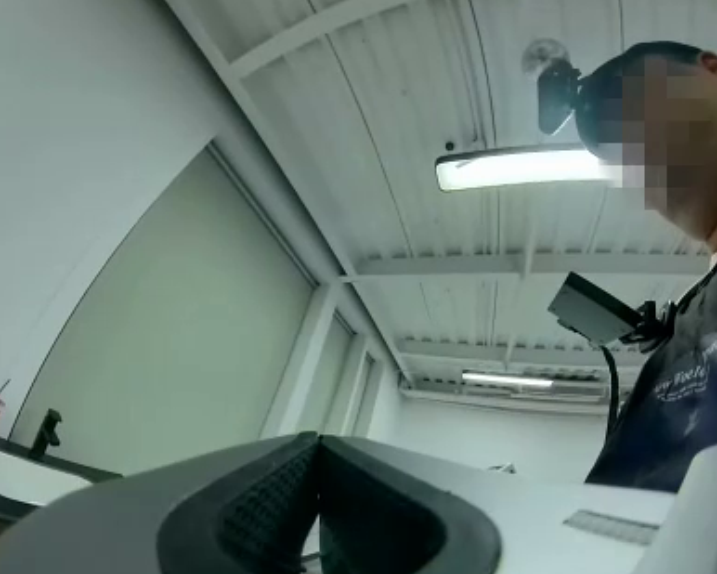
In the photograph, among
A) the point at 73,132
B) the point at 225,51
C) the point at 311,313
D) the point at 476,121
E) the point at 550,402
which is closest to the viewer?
the point at 73,132

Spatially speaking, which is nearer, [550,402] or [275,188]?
[275,188]

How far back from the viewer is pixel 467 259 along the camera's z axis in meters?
2.260

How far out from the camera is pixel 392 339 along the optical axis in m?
3.662

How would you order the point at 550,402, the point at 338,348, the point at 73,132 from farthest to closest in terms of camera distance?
1. the point at 550,402
2. the point at 338,348
3. the point at 73,132

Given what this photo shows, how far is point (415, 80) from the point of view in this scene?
128.1cm

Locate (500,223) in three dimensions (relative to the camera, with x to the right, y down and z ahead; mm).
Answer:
(1020, -451, 1941)

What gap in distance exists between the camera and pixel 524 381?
3.287 meters

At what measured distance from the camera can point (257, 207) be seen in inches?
71.05

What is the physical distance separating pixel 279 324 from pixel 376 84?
1692mm

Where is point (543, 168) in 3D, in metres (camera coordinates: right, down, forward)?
(0.870, -0.550, 1.182)

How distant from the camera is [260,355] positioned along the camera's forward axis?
184.5 centimetres

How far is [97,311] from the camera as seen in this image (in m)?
0.860

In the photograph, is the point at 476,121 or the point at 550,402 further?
the point at 550,402

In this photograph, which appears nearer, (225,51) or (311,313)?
(225,51)

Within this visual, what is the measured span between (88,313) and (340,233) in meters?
1.864

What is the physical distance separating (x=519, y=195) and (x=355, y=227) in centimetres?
121.7

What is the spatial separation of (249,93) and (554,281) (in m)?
2.648

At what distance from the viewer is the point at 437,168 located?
134.3 cm

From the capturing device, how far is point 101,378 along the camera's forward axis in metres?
0.850

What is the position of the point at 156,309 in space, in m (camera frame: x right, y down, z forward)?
(-0.962, 0.101, 1.135)

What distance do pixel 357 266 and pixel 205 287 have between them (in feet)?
4.734

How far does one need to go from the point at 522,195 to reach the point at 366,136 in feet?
3.467
